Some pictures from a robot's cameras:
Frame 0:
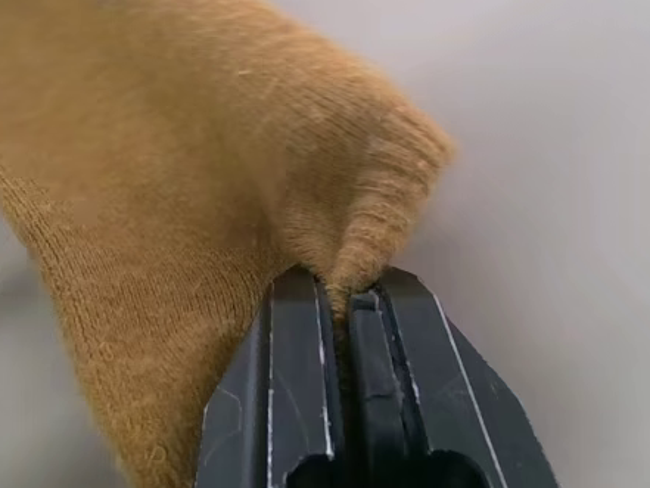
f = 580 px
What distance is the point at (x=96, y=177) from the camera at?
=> about 0.104 meters
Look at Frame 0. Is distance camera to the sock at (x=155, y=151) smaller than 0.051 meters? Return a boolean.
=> false
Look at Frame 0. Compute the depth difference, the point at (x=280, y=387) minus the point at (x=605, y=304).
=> about -0.033 meters
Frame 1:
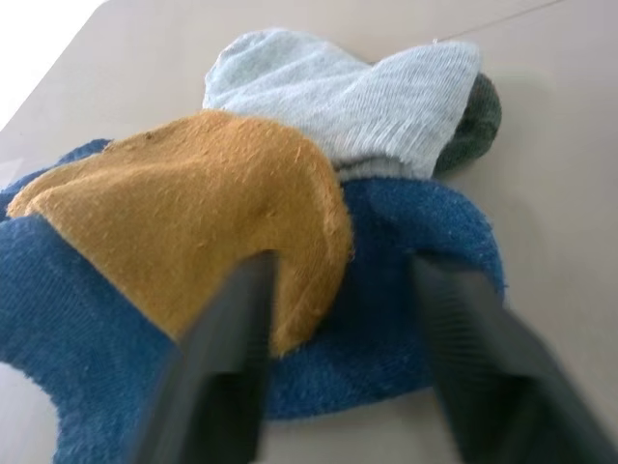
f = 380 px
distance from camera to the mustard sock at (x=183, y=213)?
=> about 0.120 meters
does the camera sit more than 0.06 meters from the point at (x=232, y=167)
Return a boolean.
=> true
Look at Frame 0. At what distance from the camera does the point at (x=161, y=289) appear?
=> about 0.094 meters
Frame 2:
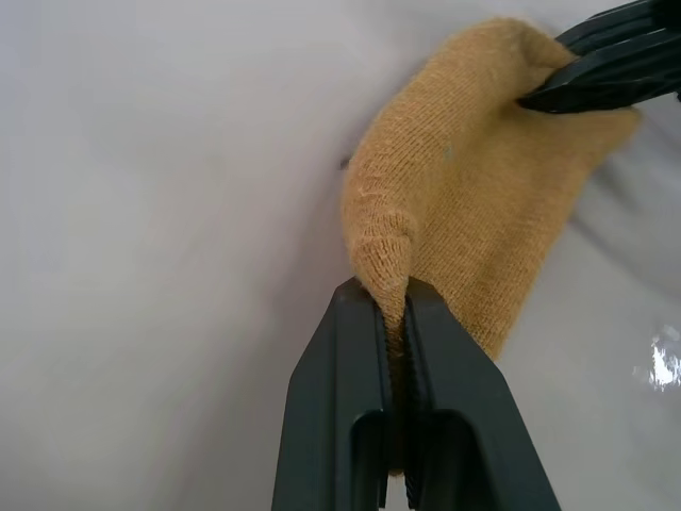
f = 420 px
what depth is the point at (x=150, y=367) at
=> about 0.087 meters
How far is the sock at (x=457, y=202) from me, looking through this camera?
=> about 0.127 meters
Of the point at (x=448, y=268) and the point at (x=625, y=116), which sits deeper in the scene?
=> the point at (x=625, y=116)
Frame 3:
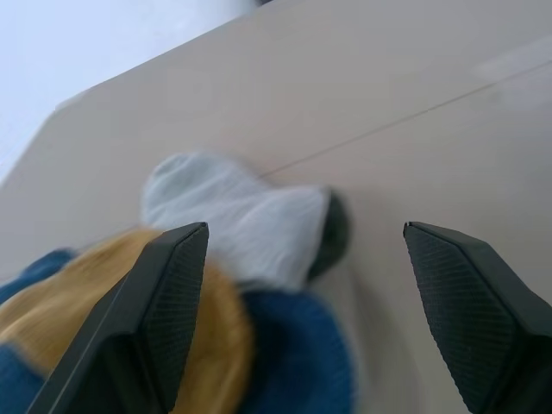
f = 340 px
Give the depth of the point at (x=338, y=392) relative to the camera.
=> about 0.115 meters
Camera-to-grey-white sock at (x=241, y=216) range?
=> about 0.173 meters
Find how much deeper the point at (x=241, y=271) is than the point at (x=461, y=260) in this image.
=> about 0.071 meters
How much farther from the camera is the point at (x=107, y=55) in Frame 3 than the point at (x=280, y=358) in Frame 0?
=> 0.603 meters
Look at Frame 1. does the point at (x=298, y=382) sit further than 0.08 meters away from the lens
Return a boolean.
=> true
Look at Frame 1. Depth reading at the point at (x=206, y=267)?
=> about 0.114 meters
